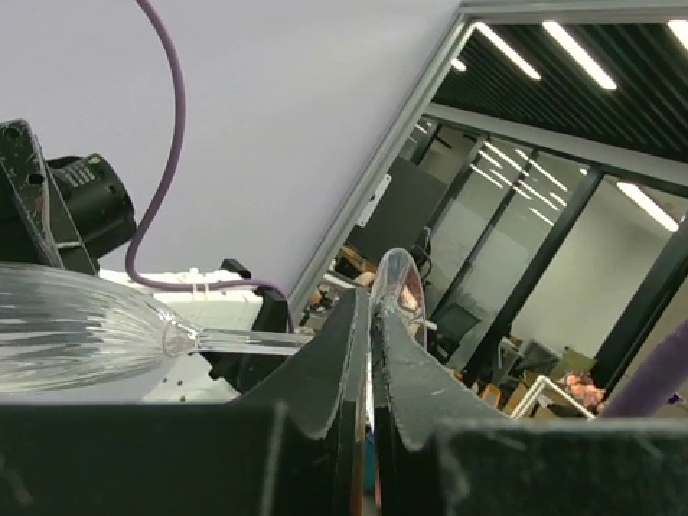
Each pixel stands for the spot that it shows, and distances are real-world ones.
Measured point to point, the spot at (x=231, y=224) and the spot at (x=489, y=133) are 477.4 centimeters apart.
The spot at (x=195, y=124) sits 79.0 centimeters from the camera.
Between the spot at (x=489, y=133) and the spot at (x=331, y=218), the one closer to the camera is the spot at (x=331, y=218).
The straight-line distance between the spot at (x=618, y=176) and the spot at (x=300, y=353) is 487.7 centimeters.
From the look of it, the spot at (x=231, y=224) is 86.7 centimeters from the camera.
Of the spot at (x=300, y=353) and the spot at (x=618, y=176), the more remote from the camera is the spot at (x=618, y=176).
